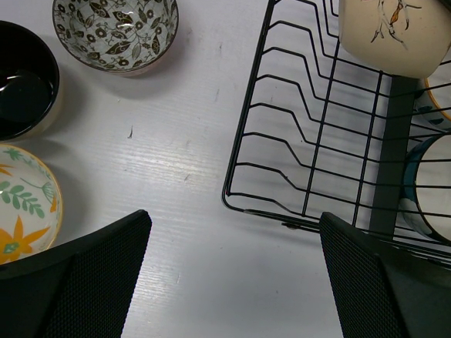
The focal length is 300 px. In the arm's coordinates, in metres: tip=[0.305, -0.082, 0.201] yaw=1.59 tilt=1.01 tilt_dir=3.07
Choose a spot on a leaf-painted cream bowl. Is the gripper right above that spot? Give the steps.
Leaf-painted cream bowl: at (31, 204)
Spot straight below the gripper: (215, 217)
Offset right in the image: about -0.190 m
Offset up in the image: about 0.010 m
Image right, in the arm's axes = (cos(yaw), sin(yaw)) = (cos(1.59), sin(1.59)) = (-0.019, 1.000)
Image up, in the arm's axes = (-sin(yaw), cos(yaw)) = (-1.000, -0.019)
Move = offset right * image right + offset up * image up = -0.190 * (-0.019, 1.000) + 0.010 * (-1.000, -0.019) = (-0.006, -0.190) m
Target = tip + move = (0.305, -0.082) + (-0.006, -0.190) = (0.299, -0.272) m
Distance to move = sqrt((-0.006)^2 + (-0.190)^2) = 0.190 m
Lined up (within 0.02 m)? 0.190 >= 0.02, so no
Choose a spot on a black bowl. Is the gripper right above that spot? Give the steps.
Black bowl: at (29, 73)
Spot straight below the gripper: (215, 217)
Offset right in the image: about -0.202 m
Offset up in the image: about 0.149 m
Image right, in the arm's axes = (cos(yaw), sin(yaw)) = (cos(1.59), sin(1.59)) = (-0.019, 1.000)
Image up, in the arm's axes = (-sin(yaw), cos(yaw)) = (-1.000, -0.019)
Move = offset right * image right + offset up * image up = -0.202 * (-0.019, 1.000) + 0.149 * (-1.000, -0.019) = (-0.145, -0.205) m
Target = tip + move = (0.305, -0.082) + (-0.145, -0.205) = (0.160, -0.287) m
Distance to move = sqrt((-0.145)^2 + (-0.205)^2) = 0.251 m
Lined up (within 0.02 m)? 0.251 >= 0.02, so no
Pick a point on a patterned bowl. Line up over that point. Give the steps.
Patterned bowl: at (116, 33)
Spot straight below the gripper: (215, 217)
Offset right in the image: about -0.117 m
Offset up in the image: about 0.202 m
Image right, in the arm's axes = (cos(yaw), sin(yaw)) = (cos(1.59), sin(1.59)) = (-0.019, 1.000)
Image up, in the arm's axes = (-sin(yaw), cos(yaw)) = (-1.000, -0.019)
Move = offset right * image right + offset up * image up = -0.117 * (-0.019, 1.000) + 0.202 * (-1.000, -0.019) = (-0.200, -0.121) m
Target = tip + move = (0.305, -0.082) + (-0.200, -0.121) = (0.105, -0.203) m
Distance to move = sqrt((-0.200)^2 + (-0.121)^2) = 0.234 m
Lined up to begin with (within 0.02 m)? 0.234 >= 0.02, so no
